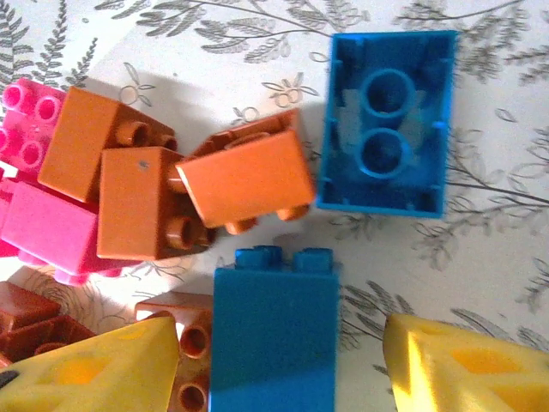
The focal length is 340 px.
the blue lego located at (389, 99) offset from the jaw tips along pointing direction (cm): 2.8
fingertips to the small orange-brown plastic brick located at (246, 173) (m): 0.045
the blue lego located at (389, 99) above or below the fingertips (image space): above
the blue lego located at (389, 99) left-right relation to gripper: right
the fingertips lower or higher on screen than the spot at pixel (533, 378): higher
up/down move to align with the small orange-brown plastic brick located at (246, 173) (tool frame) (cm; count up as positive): 4.4
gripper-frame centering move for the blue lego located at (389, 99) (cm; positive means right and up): [3.1, 5.9]
